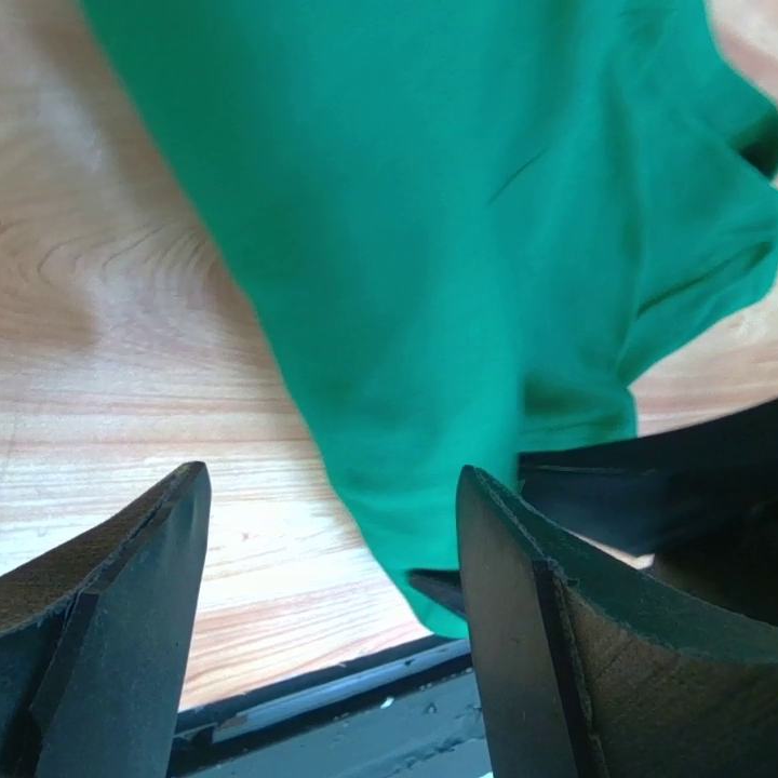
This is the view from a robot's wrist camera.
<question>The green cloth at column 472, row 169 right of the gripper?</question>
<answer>Yes</answer>
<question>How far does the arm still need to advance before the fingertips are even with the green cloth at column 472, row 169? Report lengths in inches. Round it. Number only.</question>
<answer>4</answer>
